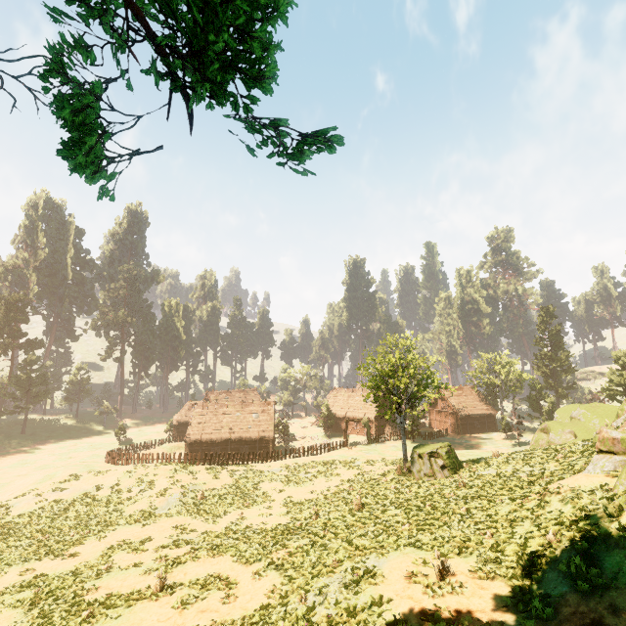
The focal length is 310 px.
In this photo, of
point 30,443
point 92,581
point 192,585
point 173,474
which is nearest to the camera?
point 192,585

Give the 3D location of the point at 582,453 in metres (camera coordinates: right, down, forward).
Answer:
(15.46, 8.05, 17.95)

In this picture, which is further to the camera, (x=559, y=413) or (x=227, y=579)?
(x=559, y=413)

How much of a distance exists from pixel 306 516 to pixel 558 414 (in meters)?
30.7

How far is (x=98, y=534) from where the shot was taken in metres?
20.2

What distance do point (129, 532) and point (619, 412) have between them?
31.2 metres

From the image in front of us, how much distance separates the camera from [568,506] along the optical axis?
11594 mm

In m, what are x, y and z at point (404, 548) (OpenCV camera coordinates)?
(3.74, 9.62, 12.80)

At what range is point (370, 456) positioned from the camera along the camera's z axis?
3700 cm

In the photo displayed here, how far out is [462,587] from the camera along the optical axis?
9688 mm

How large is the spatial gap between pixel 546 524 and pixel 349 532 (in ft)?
28.4

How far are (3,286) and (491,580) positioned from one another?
10837cm

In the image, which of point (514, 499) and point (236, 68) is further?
point (514, 499)

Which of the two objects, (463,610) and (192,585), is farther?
(192,585)

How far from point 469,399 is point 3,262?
4085 inches

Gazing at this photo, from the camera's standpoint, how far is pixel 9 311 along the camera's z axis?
57844 mm

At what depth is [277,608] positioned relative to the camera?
11156 mm

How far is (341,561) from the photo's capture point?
1305cm

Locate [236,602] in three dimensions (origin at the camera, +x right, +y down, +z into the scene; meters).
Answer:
(-2.98, 11.23, 12.16)

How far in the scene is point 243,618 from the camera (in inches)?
431

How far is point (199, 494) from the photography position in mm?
26453

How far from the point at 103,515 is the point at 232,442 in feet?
74.6

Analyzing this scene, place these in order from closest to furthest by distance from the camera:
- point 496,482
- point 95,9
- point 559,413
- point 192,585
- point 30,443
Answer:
1. point 95,9
2. point 192,585
3. point 496,482
4. point 559,413
5. point 30,443
